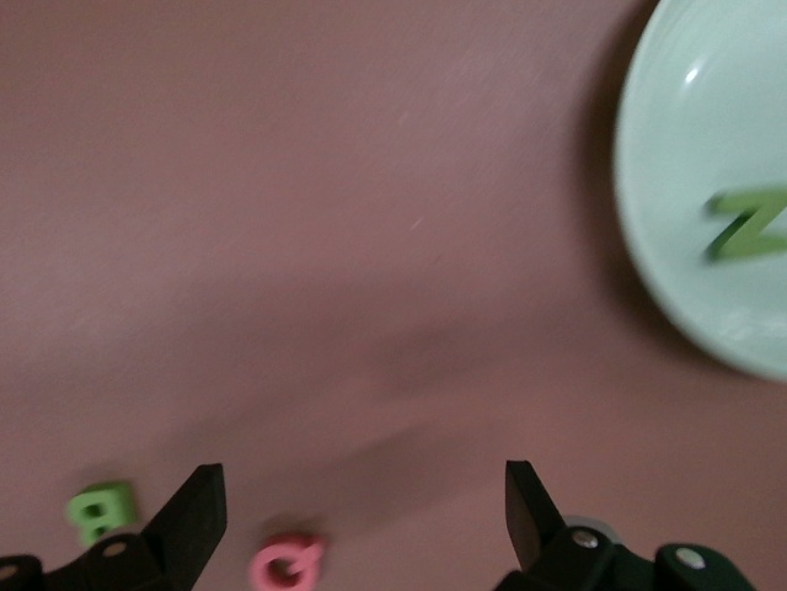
Taking the pale green round shallow plate at [703, 107] as the fixed target, in which direction, right or left, must the small green letter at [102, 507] travel within the frame? right
Say the robot moves its gripper 0.87 inches forward in the direction it's pointing. Would the fingertips end up past where they'd be level with the pale green round shallow plate at [703, 107]? Write 1 for yes and 0 for no. 0
With respect to the picture, does the pale green round shallow plate at [703, 107] head down or up to reach the small green letter? down
